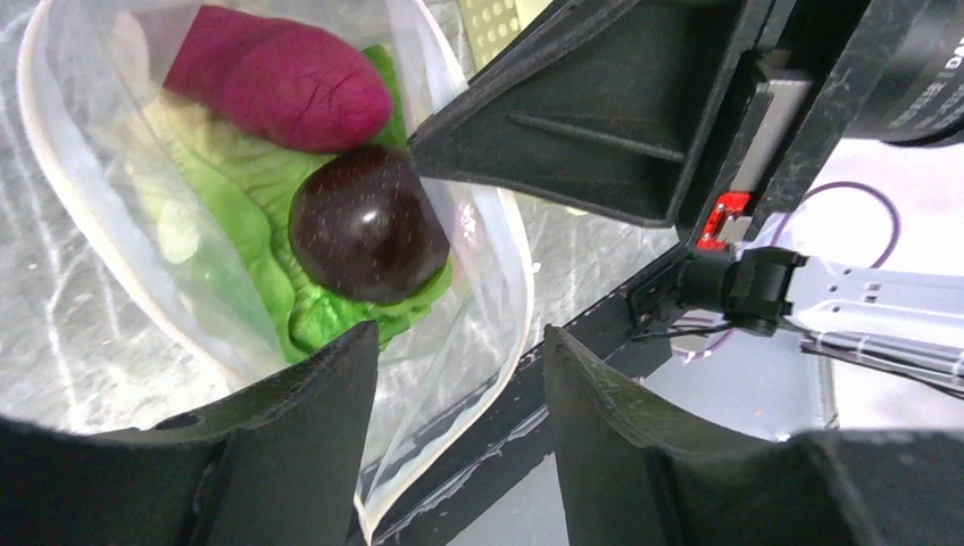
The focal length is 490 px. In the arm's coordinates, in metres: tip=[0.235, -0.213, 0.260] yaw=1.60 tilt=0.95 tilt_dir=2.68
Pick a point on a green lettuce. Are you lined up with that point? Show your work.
Green lettuce: at (256, 228)
Spot straight below the gripper: (393, 310)
Gap right in the picture ~ -0.043 m
Gap up in the picture ~ 0.032 m
Picture right, in the arm's axes = (cos(yaw), sin(yaw)) = (cos(1.60), sin(1.60)) = (-0.029, 1.000)
Picture up, in the arm's axes = (-sin(yaw), cos(yaw)) = (-1.000, -0.029)
Move = gap right * picture right + gap up * picture up = -0.043 * (-0.029, 1.000) + 0.032 * (-1.000, -0.029) = (-0.031, -0.044) m
New position = tip + move = (0.235, -0.213) + (-0.031, -0.044) = (0.204, -0.257) m
Length of the move = sqrt((-0.031)**2 + (-0.044)**2) = 0.054 m
Lined up (within 0.02 m)? 0.054 >= 0.02, so no
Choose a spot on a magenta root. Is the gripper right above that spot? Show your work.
Magenta root: at (279, 74)
Spot straight below the gripper: (393, 310)
Gap right in the picture ~ -0.040 m
Gap up in the picture ~ 0.085 m
Picture right, in the arm's axes = (cos(yaw), sin(yaw)) = (cos(1.60), sin(1.60)) = (-0.029, 1.000)
Picture up, in the arm's axes = (-sin(yaw), cos(yaw)) = (-1.000, -0.029)
Move = gap right * picture right + gap up * picture up = -0.040 * (-0.029, 1.000) + 0.085 * (-1.000, -0.029) = (-0.084, -0.042) m
New position = tip + move = (0.235, -0.213) + (-0.084, -0.042) = (0.151, -0.255) m
Length of the move = sqrt((-0.084)**2 + (-0.042)**2) = 0.094 m
Lined up (within 0.02 m)? 0.094 >= 0.02, so no
